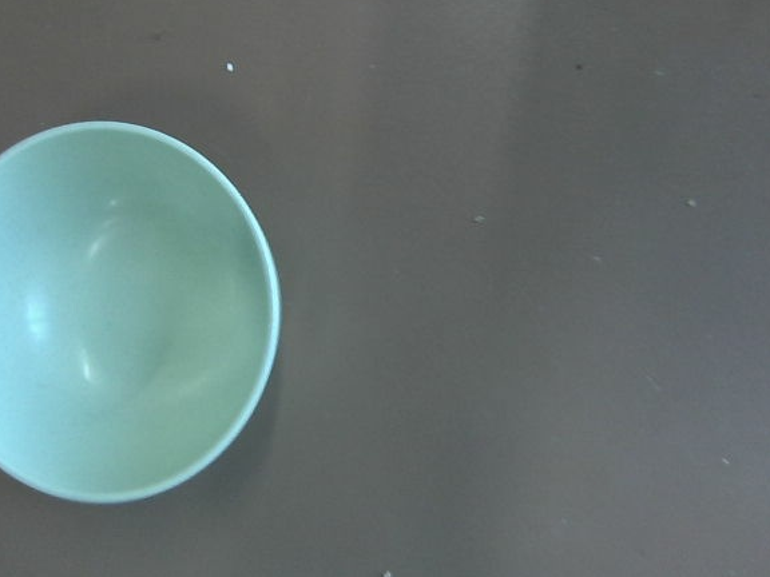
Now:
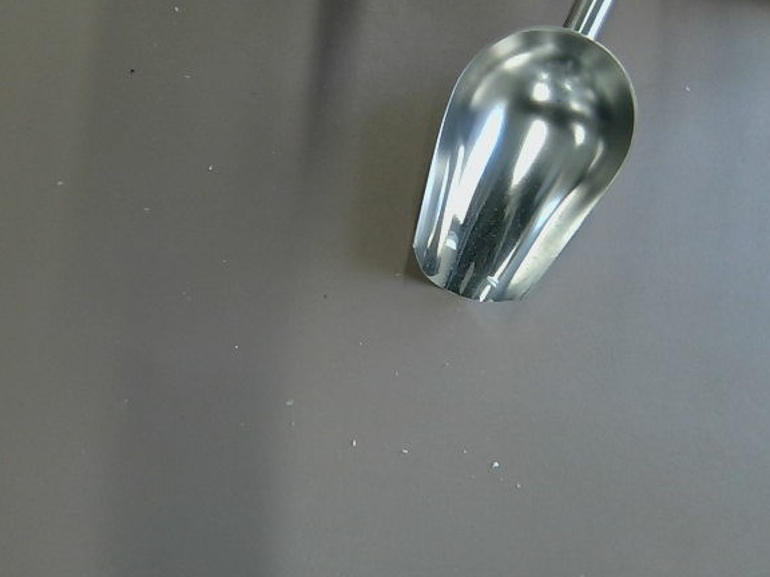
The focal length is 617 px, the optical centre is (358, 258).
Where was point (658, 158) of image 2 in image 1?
out of view
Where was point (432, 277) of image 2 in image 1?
out of view
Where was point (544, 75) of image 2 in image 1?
out of view
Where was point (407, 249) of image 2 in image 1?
out of view
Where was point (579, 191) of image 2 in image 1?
out of view
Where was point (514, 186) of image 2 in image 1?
out of view
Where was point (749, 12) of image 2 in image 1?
out of view
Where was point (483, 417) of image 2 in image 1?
out of view
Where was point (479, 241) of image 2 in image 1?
out of view
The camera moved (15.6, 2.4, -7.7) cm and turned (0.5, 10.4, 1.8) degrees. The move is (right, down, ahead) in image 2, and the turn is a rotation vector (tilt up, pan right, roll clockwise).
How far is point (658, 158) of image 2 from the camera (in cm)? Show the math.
Same point in image 1: out of view, so can't triangulate
Depth: about 36.2 cm
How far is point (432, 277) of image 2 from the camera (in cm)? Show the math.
Same point in image 1: out of view, so can't triangulate
Depth: about 34.2 cm
